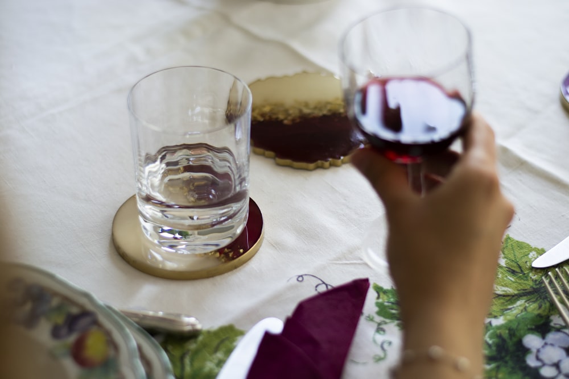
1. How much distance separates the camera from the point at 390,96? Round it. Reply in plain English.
Approximately 0.54m.
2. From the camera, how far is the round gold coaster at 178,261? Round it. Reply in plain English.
It's about 0.60m away.
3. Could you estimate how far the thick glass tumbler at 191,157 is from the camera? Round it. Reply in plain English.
0.61m from the camera.
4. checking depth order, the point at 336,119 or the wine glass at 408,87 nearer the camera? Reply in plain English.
The wine glass at 408,87, by the look of it.
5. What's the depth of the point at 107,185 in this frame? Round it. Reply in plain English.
Roughly 0.66m.
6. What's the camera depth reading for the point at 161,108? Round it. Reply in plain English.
The point at 161,108 sits about 0.63m away.
